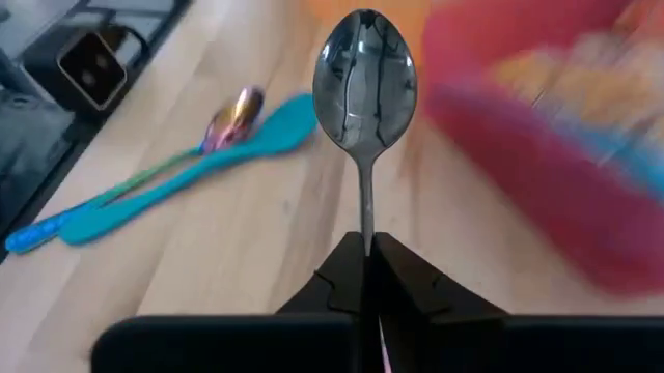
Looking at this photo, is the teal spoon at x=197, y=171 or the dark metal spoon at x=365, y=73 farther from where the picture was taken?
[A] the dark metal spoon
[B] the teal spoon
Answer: [B]
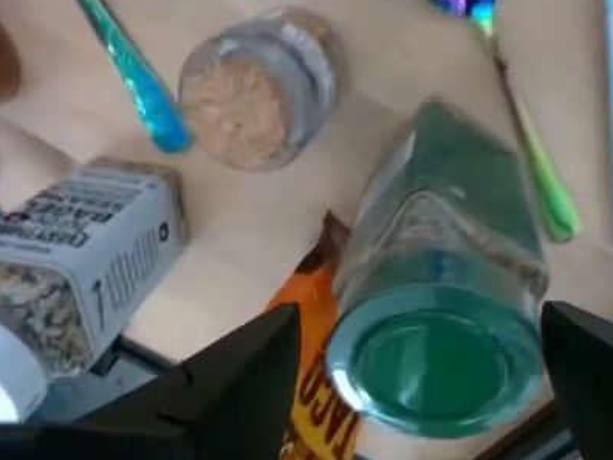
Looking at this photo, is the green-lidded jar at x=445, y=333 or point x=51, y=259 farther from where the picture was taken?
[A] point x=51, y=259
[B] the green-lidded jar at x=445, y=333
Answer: [A]
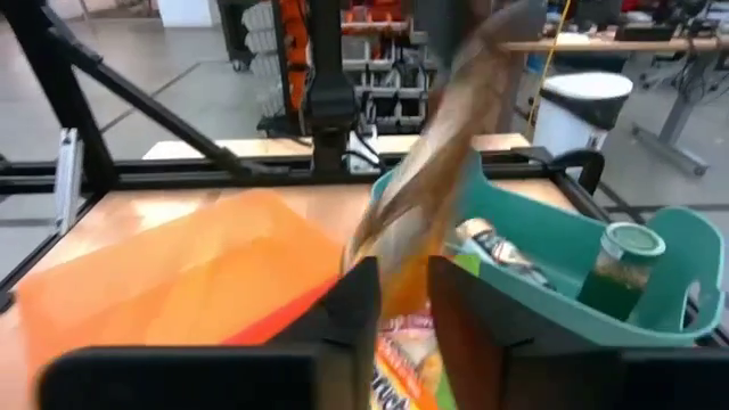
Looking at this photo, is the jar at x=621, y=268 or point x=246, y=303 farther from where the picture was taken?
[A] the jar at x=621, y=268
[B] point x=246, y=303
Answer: [B]
